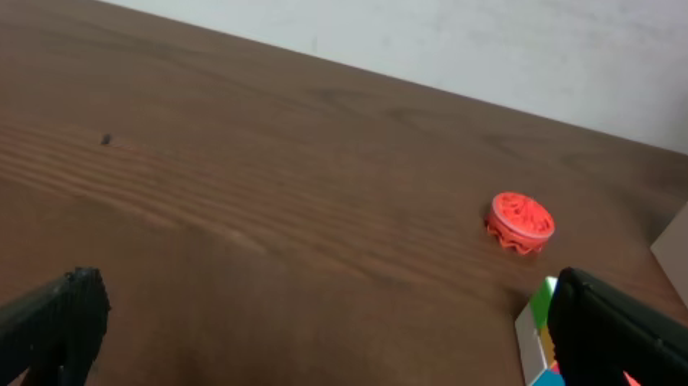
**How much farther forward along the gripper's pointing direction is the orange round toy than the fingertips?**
235 millimetres.

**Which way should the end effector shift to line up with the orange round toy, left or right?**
Right.

